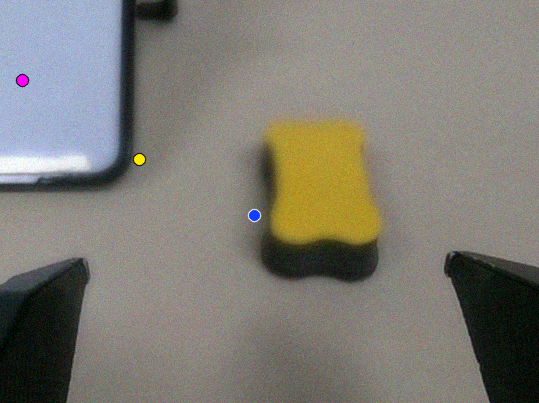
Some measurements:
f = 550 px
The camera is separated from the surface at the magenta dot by 8 in.
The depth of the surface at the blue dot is 8 in.
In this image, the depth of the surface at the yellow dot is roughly 9 in.
